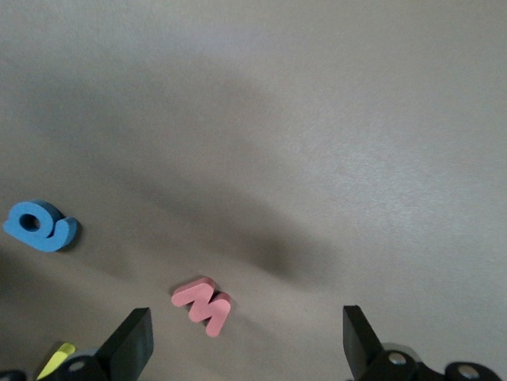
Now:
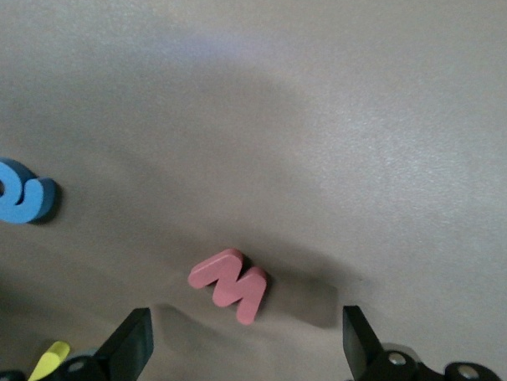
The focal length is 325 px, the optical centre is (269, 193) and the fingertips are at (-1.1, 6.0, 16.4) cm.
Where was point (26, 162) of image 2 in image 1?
[56, 204]
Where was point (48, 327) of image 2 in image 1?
[60, 332]
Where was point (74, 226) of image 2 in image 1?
[89, 255]
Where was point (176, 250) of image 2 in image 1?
[164, 276]
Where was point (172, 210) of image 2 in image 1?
[165, 245]
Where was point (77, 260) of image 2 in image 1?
[88, 281]
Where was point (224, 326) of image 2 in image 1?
[196, 337]
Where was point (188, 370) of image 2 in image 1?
[167, 371]
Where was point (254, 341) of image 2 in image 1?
[220, 350]
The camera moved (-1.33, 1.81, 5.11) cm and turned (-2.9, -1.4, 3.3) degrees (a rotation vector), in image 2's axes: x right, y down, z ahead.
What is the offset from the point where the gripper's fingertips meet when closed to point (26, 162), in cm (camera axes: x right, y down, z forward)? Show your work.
Same point in image 1: (56, 204)
Lens distortion: small
Corrected for the turn = (56, 204) rotated by (2.9, 1.4, -3.3) degrees = (68, 199)
Disparity in x = 68 - 26 = 42 px
Pixels from centre = 68 - 269 = -201 px
Depth = (focal length * move right - pixels from centre * move ahead) / disparity = (325 * (-1.33) - (-201) * 5.11) / 42 = (-432.25 - (-1027.11)) / 42 = 594.86 / 42 = 14.2 cm
Right of the camera ~ -10.8 cm
Down from the camera ~ -1.3 cm
Offset = (right, down, depth) - fingertips = (-10.8, -1.3, 14.2) - (-1.1, 6.0, 16.4) = (-9.7, -7.3, -2.2) cm
If I closed now, would that point be between the fingertips? no
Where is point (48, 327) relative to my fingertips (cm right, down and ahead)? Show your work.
Same point in image 1: (60, 332)
Lens distortion: small
Corrected for the turn = (60, 332) rotated by (2.9, 1.4, -3.3) degrees = (83, 322)
Disparity in x = 83 - 48 = 35 px
Pixels from centre = 83 - 269 = -186 px
Depth = (focal length * move right - pixels from centre * move ahead) / disparity = (325 * (-1.33) - (-186) * 5.11) / 35 = (-432.25 - (-950.46)) / 35 = 518.21 / 35 = 14.8 cm
Right of the camera ~ -10.2 cm
Down from the camera ~ 6.2 cm
Offset = (right, down, depth) - fingertips = (-10.2, 6.2, 14.8) - (-1.1, 6.0, 16.4) = (-9.1, 0.2, -1.6) cm
If I closed now, would that point be between the fingertips? no
